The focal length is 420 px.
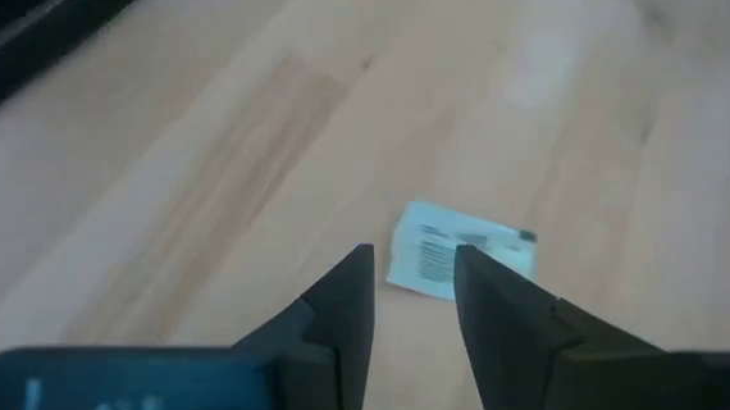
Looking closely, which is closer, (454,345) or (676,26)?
(454,345)

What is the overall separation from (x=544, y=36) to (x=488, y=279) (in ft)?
0.620

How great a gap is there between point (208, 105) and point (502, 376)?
5.26 inches

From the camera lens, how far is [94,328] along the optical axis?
118 millimetres

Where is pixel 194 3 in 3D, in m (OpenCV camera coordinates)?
(-0.070, -0.083, 0.170)

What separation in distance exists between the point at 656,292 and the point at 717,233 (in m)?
0.058

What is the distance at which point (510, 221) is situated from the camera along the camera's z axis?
0.557 feet

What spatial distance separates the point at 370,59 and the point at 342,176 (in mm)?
60

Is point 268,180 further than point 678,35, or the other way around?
point 678,35

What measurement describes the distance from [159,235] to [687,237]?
0.228 metres

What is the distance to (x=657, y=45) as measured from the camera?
24.6 cm

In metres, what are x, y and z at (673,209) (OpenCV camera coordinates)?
(0.151, 0.002, 0.198)

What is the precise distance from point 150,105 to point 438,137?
0.367ft

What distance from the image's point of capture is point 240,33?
0.170 metres

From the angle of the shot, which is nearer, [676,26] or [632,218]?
[632,218]

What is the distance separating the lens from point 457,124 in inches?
7.15

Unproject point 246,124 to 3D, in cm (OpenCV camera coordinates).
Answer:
(-4.4, -3.0, 15.5)

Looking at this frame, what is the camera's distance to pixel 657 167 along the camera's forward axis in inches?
8.12

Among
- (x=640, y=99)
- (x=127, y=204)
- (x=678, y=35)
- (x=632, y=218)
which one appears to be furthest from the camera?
(x=678, y=35)

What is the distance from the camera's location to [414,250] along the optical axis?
15.2 centimetres

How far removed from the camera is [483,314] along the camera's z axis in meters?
0.085

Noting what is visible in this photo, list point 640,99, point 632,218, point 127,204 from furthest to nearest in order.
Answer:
point 640,99
point 632,218
point 127,204

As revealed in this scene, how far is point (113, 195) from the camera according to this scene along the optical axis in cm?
13.3
